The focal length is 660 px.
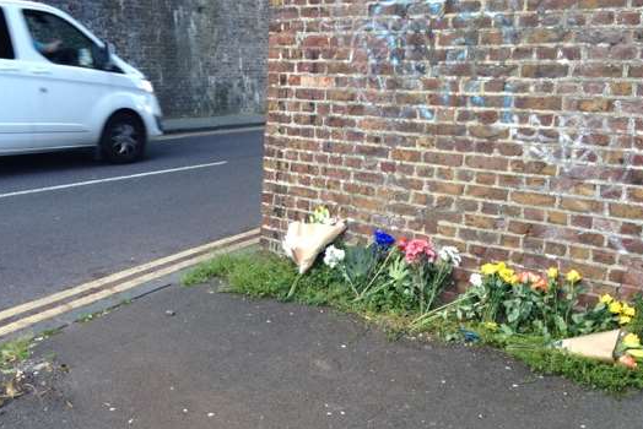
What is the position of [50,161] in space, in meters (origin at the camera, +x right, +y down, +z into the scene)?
(-4.35, -0.86, 10.51)

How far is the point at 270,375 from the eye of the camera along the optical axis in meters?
3.56

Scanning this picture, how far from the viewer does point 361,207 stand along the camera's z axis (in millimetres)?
4775

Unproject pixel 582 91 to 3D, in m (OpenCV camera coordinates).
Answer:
(1.46, -0.69, 3.73)

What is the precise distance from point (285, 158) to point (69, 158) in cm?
688

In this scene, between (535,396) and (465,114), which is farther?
(465,114)

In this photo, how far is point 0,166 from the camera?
9.85m

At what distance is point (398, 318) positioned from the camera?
166 inches

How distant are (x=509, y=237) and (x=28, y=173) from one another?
7599 mm

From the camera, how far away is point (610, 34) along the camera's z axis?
142 inches

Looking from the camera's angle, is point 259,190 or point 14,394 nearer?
point 14,394

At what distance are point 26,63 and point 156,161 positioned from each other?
8.95 feet

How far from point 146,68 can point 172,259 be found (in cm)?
1349

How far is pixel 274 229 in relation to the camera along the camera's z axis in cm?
531

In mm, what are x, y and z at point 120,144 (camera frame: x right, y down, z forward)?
(-3187, -1120, 10395)

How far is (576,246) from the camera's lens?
391 centimetres

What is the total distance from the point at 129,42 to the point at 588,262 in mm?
15831

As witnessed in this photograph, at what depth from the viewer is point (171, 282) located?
499 centimetres

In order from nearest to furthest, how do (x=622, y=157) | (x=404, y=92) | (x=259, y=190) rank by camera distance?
1. (x=622, y=157)
2. (x=404, y=92)
3. (x=259, y=190)

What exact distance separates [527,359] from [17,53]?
314 inches

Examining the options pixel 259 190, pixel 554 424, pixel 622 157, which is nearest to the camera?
pixel 554 424

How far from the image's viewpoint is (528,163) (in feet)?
13.1

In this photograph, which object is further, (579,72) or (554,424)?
(579,72)
